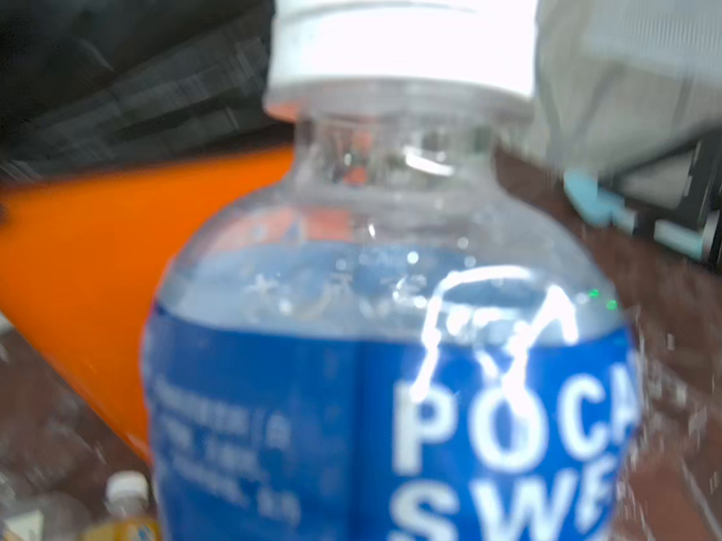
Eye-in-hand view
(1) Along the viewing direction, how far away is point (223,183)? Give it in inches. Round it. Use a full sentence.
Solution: Point (223,183) sits 10 inches from the camera.
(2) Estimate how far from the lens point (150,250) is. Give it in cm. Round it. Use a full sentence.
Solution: From the viewpoint of this photo, point (150,250) is 25 centimetres away.
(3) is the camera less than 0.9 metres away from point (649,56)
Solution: Yes
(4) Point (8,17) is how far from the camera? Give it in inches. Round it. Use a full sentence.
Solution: The camera is separated from point (8,17) by 6 inches.
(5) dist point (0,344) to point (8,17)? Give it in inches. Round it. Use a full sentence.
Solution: The segment joining point (0,344) and point (8,17) has a length of 20 inches.
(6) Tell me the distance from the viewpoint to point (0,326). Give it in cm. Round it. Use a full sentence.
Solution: Point (0,326) is at a depth of 52 centimetres.
